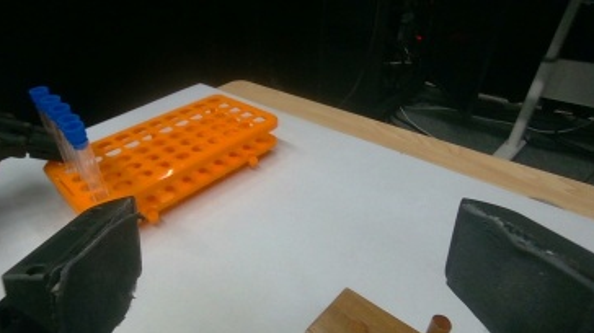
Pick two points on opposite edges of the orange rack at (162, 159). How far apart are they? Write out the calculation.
Physical size ≈ 23.8 cm
Edges: (71, 204), (276, 120)
Size in the image = sqrt((276 - 71)^2 + (204 - 120)^2) = 222 px
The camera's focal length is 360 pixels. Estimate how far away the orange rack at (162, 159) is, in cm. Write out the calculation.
Depth = focal length * physical size / size in the image = 360 * 23.8 / 222 = 38.6 cm
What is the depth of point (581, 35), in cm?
134.7
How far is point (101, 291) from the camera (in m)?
0.07
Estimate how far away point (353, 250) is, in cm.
31.5
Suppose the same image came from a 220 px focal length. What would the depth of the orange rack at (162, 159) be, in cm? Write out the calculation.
Depth = focal length * physical size / size in the image = 220 * 23.8 / 222 = 23.6 cm
